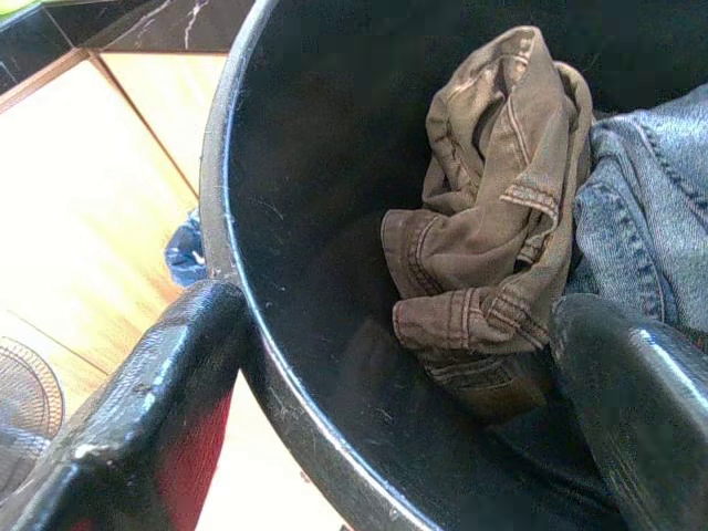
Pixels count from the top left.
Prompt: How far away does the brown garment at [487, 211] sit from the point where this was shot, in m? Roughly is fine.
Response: About 0.21 m.

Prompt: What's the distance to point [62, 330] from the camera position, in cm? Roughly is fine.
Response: About 95 cm.

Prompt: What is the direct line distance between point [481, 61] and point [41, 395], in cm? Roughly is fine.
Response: About 98 cm.

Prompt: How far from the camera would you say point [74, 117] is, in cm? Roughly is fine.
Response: About 87 cm.

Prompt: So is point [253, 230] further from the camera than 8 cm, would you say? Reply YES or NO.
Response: YES.

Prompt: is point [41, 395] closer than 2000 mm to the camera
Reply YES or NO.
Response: YES.

